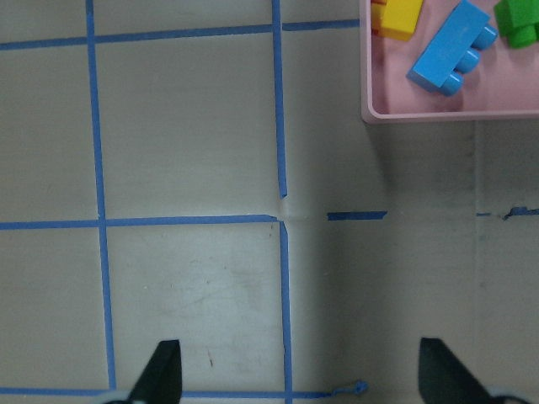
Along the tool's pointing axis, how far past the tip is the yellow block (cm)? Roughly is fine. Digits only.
31
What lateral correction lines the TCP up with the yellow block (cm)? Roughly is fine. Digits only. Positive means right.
12
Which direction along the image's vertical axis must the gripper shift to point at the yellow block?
up
